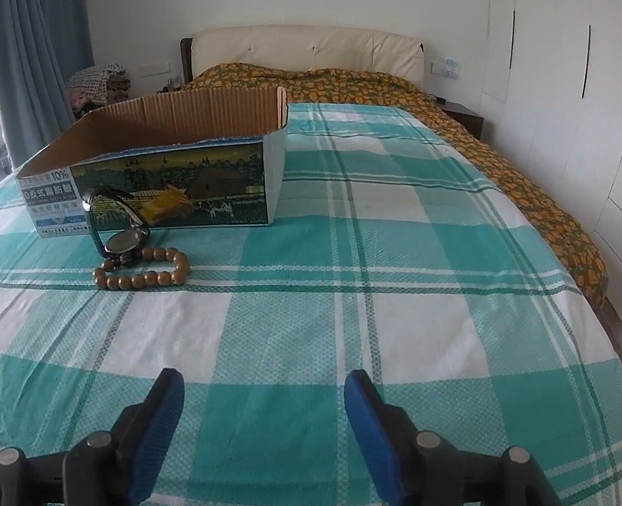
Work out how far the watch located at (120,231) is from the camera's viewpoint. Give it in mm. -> Depth: 280mm.
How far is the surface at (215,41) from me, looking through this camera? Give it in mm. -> That's 1937mm.
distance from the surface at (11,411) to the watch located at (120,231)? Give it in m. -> My estimate is 0.196m.
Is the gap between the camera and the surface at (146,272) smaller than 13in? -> Yep
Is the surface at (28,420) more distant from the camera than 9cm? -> Yep
